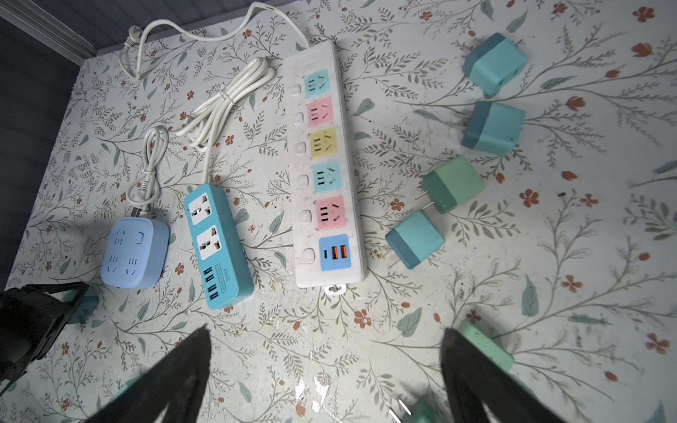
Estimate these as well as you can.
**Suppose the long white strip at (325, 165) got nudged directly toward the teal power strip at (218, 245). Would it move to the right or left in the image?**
left

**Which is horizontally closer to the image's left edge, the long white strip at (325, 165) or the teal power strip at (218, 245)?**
the teal power strip

